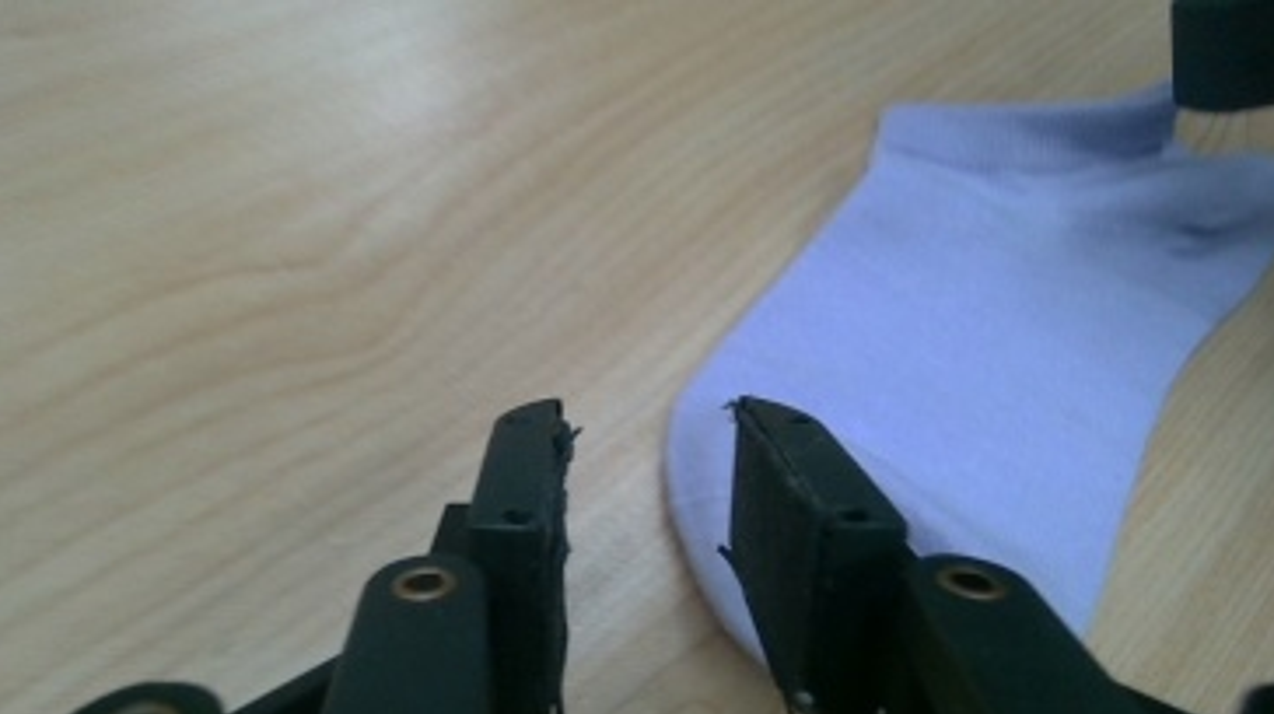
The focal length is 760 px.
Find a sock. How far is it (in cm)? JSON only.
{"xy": [1041, 250], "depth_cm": 18.4}
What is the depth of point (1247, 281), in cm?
18.2
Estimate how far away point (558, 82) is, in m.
0.20
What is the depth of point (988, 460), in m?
0.15
